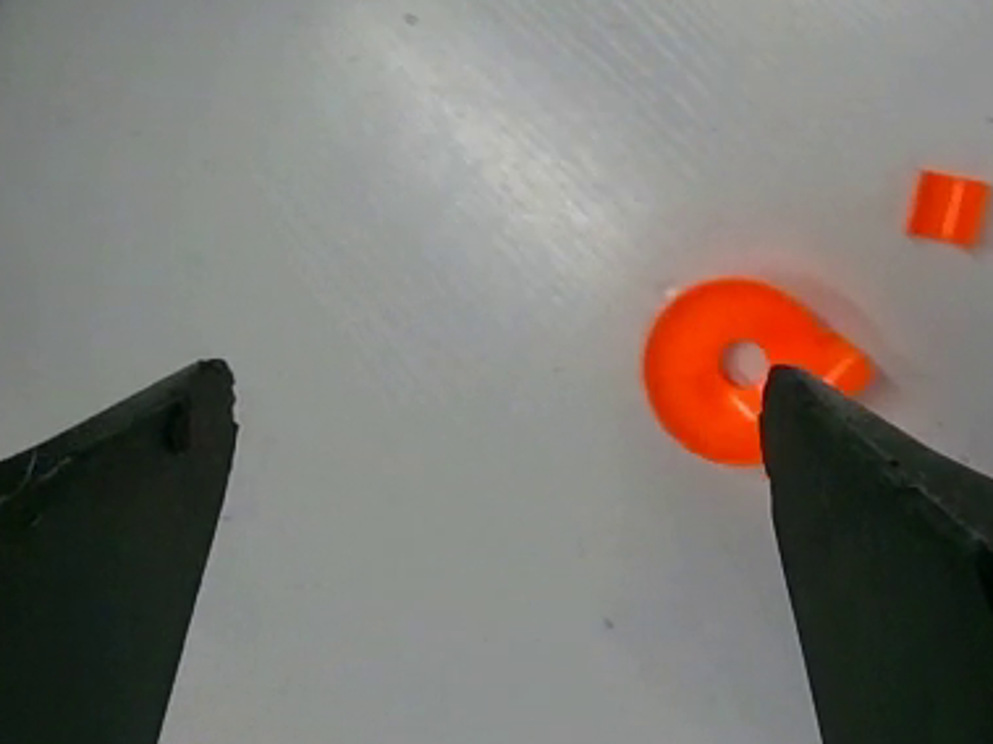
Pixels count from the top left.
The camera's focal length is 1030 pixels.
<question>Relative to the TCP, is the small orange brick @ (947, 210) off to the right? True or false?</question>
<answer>True.</answer>
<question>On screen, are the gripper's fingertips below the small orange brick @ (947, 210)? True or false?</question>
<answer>True.</answer>
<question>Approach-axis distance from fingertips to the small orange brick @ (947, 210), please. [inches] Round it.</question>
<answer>3in.</answer>
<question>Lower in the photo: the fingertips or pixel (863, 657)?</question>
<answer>Pixel (863, 657).</answer>
